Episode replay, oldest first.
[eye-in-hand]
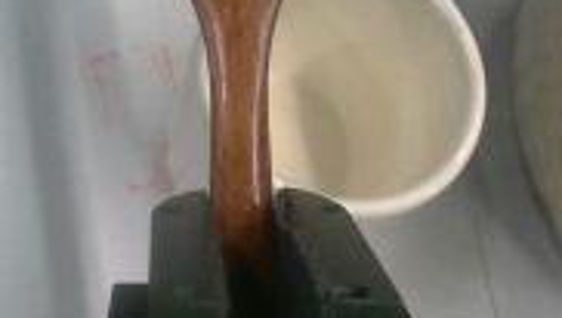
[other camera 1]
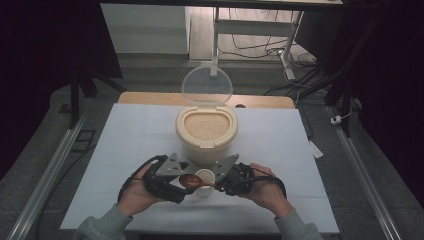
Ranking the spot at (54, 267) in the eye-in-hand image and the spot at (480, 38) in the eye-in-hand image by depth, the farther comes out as the spot at (480, 38) in the eye-in-hand image.
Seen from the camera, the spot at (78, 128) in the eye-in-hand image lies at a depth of 0.197 meters.
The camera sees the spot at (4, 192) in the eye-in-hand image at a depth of 0.185 meters.
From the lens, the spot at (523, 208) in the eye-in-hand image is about 0.231 meters away.
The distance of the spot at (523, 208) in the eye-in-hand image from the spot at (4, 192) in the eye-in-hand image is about 0.164 meters.
